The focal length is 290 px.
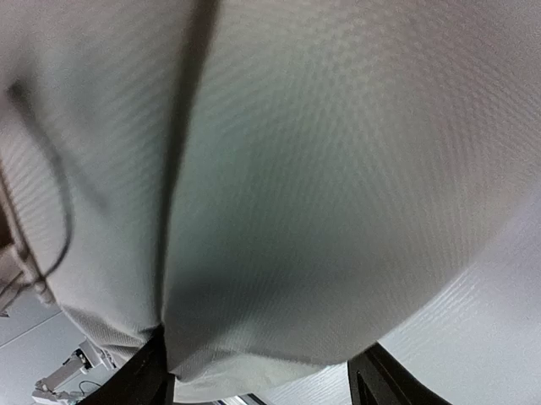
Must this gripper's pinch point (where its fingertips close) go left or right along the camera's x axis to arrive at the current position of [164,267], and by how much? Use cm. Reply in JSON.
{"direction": "left", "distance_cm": 3.2}

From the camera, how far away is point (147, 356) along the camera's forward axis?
71 mm

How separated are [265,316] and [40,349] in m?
2.228

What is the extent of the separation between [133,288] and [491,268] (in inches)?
5.63

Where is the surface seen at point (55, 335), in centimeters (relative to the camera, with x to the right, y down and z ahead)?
(-140.8, 89.3, 147.4)

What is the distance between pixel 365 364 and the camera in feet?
0.234

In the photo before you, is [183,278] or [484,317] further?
[484,317]

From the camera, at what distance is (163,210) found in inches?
3.04

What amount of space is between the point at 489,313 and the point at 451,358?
38 millimetres

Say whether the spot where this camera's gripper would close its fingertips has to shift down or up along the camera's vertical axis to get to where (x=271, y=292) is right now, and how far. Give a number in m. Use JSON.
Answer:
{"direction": "up", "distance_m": 0.025}

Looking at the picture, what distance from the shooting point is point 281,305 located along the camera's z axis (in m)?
0.082

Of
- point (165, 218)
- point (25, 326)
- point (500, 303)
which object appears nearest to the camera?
point (165, 218)

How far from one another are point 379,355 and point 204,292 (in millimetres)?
54

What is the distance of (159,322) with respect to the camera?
0.088 meters

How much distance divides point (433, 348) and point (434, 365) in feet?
0.051

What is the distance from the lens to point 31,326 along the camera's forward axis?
1306 mm

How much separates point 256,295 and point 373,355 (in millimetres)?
39

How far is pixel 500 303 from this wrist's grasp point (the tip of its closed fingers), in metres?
0.108

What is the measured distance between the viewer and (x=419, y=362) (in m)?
0.136

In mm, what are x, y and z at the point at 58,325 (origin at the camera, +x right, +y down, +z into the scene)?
(-1363, 811, 1482)

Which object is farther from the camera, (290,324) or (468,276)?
(468,276)

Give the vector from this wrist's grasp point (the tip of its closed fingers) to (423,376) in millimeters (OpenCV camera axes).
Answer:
(94, 54, 43)

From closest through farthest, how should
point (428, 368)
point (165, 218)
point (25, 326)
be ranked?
point (165, 218) < point (428, 368) < point (25, 326)

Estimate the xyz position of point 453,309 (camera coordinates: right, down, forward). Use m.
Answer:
(0.092, 0.052, 0.115)

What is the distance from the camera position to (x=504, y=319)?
99mm

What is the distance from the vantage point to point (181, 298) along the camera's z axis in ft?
0.276

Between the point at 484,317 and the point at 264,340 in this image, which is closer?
the point at 264,340
